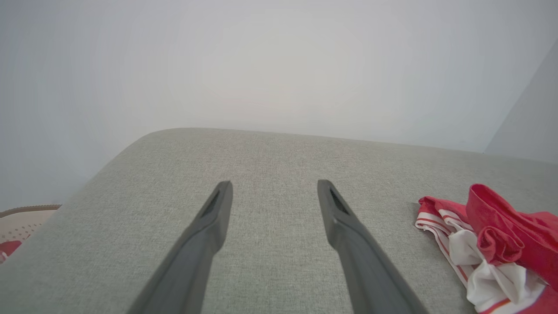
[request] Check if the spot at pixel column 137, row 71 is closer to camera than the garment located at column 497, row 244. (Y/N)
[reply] N
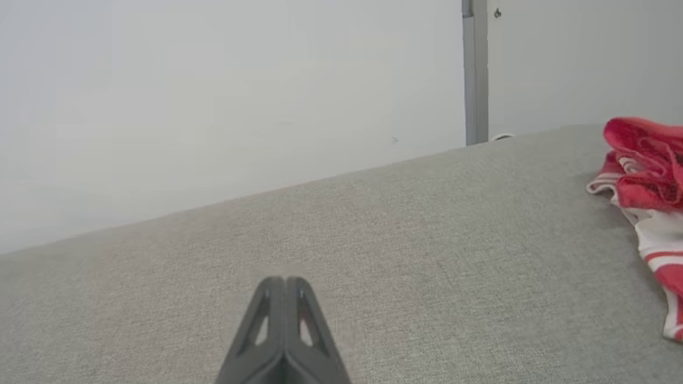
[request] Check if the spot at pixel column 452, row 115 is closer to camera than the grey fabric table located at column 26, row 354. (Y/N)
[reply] N
